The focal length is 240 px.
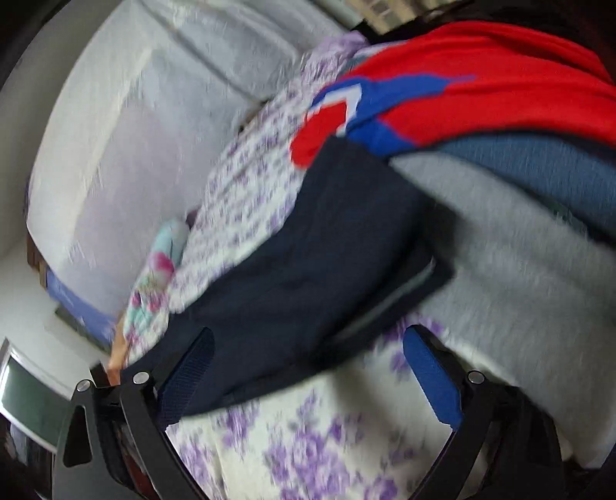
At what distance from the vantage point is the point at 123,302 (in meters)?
1.075

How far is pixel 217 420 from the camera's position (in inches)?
6.89

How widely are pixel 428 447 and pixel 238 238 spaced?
0.406 m

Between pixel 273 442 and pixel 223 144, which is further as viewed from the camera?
pixel 223 144

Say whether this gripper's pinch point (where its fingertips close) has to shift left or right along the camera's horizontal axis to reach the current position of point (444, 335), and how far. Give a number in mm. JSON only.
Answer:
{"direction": "right", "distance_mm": 63}

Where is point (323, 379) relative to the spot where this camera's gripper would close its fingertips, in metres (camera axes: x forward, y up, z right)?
(0.002, -0.034, 0.007)

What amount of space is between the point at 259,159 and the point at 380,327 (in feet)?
2.151

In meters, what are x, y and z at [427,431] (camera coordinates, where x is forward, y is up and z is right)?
(0.075, -0.074, 0.051)

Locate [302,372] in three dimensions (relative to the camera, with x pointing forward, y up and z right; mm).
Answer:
(140, -70, -5)

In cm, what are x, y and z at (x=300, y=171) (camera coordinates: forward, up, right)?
(37.0, 14.9, -1.5)

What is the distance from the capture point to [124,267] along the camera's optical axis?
0.976 m

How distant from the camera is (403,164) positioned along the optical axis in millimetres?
133

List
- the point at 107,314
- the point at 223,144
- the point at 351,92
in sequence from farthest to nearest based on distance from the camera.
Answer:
1. the point at 107,314
2. the point at 223,144
3. the point at 351,92

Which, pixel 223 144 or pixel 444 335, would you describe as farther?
pixel 223 144

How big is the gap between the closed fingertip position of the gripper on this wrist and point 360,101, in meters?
0.209

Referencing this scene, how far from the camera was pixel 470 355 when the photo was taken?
0.081 m

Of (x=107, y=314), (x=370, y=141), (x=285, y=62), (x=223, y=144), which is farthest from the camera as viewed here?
(x=107, y=314)

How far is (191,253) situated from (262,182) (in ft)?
1.250

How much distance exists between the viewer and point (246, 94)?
2.125 feet

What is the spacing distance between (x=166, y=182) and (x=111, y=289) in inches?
29.40

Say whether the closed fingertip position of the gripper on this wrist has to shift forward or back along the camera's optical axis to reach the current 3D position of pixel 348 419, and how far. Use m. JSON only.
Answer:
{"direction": "back", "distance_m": 0.024}

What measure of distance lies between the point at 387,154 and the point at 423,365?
0.130 m

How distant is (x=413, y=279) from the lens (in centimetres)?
11.9

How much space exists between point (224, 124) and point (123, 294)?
1077mm

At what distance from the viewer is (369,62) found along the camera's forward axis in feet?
0.722

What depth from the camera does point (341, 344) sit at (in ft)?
0.441

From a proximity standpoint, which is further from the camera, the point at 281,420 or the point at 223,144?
the point at 223,144
